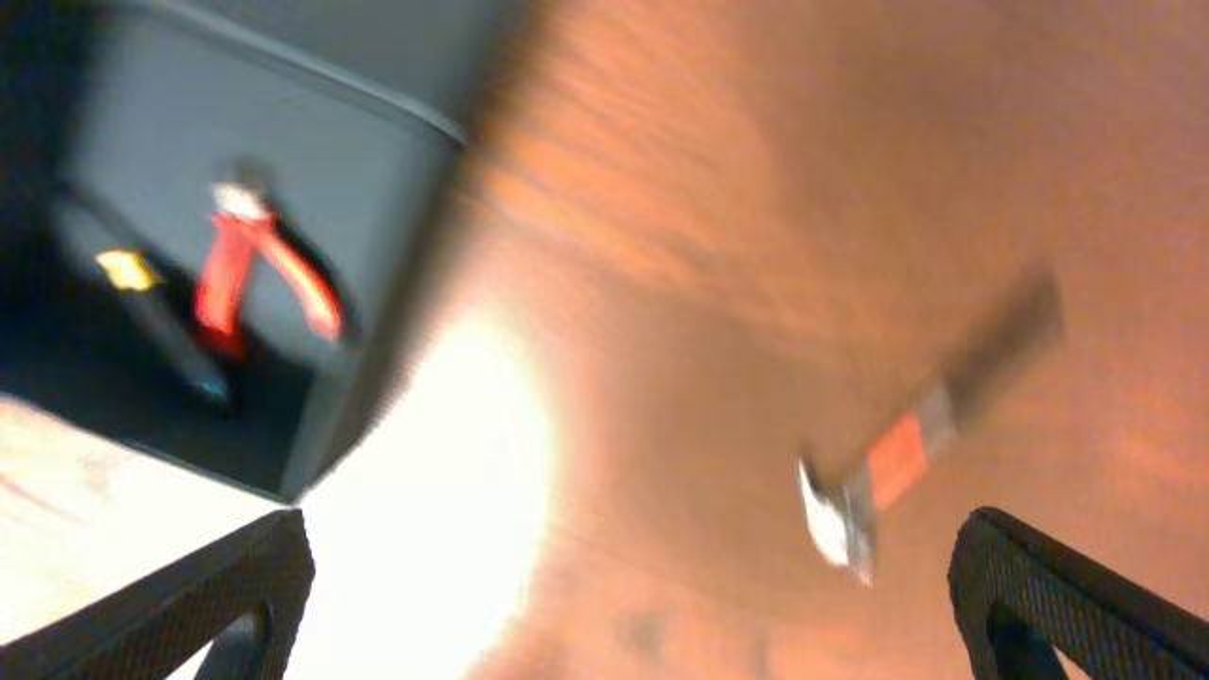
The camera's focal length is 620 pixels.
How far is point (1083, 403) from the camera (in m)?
0.350
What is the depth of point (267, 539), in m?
0.085
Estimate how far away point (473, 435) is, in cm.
35.2
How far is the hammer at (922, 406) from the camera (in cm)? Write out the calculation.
Real size ≈ 18.7 cm
Edge pixels: (816, 546), (1017, 283)
Apparent size = √((1017 − 816)² + (546 − 283)²) = 331 px
Distance from the camera = focal length × real size / apparent size = 620 × 18.7 / 331 = 35.0 cm
